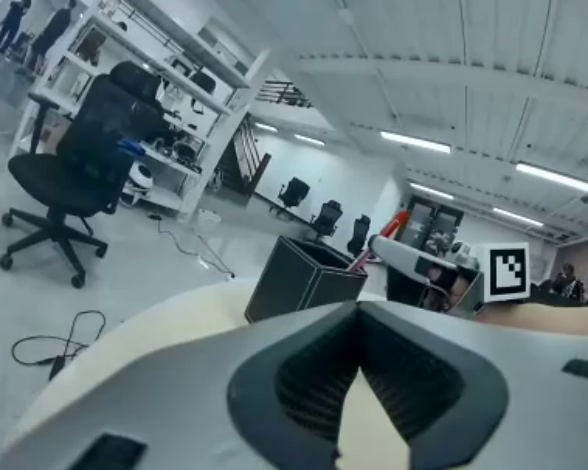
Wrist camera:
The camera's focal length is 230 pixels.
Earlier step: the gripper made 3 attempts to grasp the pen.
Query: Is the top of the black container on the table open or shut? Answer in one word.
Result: Open
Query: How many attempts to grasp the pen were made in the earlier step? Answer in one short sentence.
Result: The gripper made 3 attempts.
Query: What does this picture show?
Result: A gripper's dark-edged jaws are in front of a table with a black open-topped container and a white cube with a black-and-white marker, in a large room with office chairs and shelves.
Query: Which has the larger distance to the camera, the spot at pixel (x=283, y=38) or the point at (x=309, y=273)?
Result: spot at pixel (x=283, y=38)
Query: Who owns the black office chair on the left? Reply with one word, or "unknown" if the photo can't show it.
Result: Unknown
